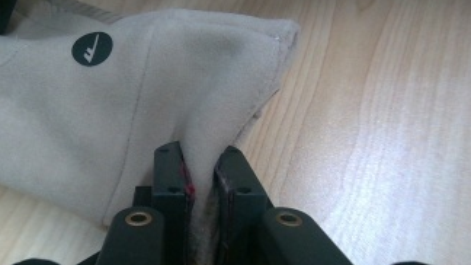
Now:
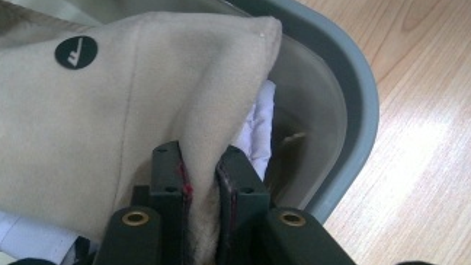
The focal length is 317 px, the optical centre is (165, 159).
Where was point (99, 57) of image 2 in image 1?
moved
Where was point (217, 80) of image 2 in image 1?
moved
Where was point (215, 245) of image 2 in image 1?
moved
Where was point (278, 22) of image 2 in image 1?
moved
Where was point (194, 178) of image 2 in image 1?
moved
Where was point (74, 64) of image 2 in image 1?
moved
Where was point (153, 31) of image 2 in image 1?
moved
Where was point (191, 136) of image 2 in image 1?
moved
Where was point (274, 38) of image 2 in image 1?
moved
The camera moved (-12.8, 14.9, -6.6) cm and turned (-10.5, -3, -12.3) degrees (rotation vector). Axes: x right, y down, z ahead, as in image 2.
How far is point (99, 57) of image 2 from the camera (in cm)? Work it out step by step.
Match in image 1: it moved, so can't triangulate
Depth by eye ≈ 9.6 cm
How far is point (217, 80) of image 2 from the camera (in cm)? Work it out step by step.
Match in image 1: it moved, so can't triangulate
Depth by eye ≈ 8.9 cm
